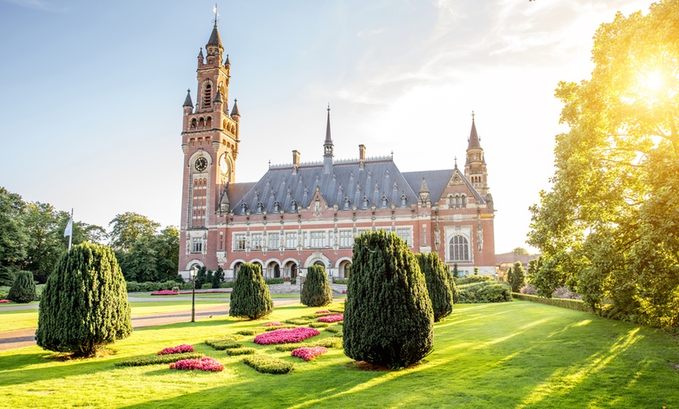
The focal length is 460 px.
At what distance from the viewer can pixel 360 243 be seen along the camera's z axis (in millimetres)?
12289

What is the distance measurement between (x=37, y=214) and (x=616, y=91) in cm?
6775

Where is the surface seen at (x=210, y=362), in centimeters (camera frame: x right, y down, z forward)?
(-336, 411, 1186)

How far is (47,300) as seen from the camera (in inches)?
504

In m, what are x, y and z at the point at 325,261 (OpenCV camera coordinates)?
(-1.82, 7.15, 57.56)

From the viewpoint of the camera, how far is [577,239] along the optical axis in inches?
619

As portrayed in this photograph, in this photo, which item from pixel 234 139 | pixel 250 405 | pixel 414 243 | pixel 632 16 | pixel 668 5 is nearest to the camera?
pixel 250 405

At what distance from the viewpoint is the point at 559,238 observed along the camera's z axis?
15.7 meters

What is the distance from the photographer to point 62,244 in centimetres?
6141

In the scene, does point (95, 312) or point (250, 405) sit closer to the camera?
point (250, 405)

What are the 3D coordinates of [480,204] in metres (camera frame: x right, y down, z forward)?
(16.89, 0.05, 54.62)

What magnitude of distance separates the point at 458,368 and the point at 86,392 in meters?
8.45

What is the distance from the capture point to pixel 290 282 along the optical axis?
53688 mm

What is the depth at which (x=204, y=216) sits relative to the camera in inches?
2454

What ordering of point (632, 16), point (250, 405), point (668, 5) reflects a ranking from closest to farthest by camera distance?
1. point (250, 405)
2. point (668, 5)
3. point (632, 16)

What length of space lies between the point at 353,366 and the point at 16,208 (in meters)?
60.3

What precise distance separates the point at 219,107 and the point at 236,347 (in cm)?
5294

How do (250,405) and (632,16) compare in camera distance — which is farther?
(632,16)

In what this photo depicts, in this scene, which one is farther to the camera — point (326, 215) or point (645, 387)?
point (326, 215)

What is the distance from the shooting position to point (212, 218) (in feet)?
203

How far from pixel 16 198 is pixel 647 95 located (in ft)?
216

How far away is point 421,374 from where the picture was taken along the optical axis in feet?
35.6

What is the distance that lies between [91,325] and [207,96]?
2250 inches
